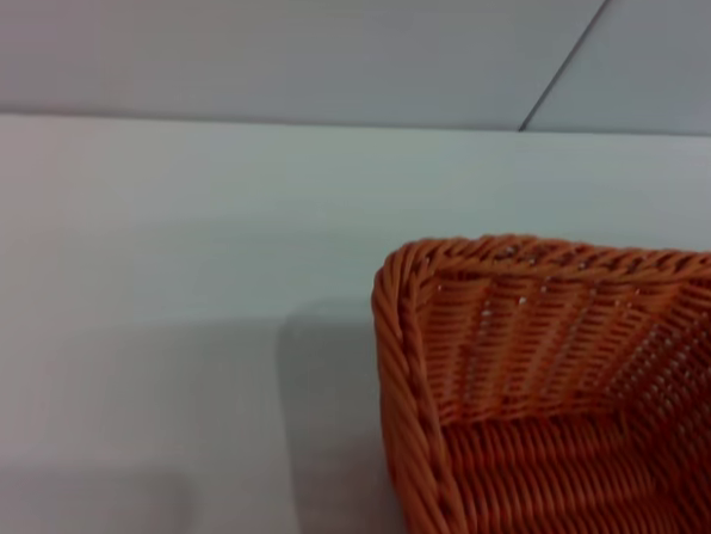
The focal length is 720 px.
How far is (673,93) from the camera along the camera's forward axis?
501mm

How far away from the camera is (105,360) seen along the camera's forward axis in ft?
0.99

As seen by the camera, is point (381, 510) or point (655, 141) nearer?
point (381, 510)

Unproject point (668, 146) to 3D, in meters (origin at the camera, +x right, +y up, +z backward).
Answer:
(0.229, 0.088, -0.538)

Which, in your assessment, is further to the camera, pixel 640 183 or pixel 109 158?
pixel 640 183

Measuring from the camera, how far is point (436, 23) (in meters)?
0.38

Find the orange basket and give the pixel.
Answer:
(554, 404)

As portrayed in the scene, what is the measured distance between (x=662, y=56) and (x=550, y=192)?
0.11 metres

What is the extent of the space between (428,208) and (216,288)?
5.49 inches

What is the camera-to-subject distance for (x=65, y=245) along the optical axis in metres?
0.33

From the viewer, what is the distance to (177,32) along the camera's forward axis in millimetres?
343

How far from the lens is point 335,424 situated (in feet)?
1.04

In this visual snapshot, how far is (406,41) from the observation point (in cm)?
38.4

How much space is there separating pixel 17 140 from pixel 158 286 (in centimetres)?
10.8

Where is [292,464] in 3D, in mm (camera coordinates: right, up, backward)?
(-26, -82, -300)

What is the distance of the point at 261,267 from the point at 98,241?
76mm

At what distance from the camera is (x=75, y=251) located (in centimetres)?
32.9

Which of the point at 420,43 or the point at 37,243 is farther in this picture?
the point at 420,43
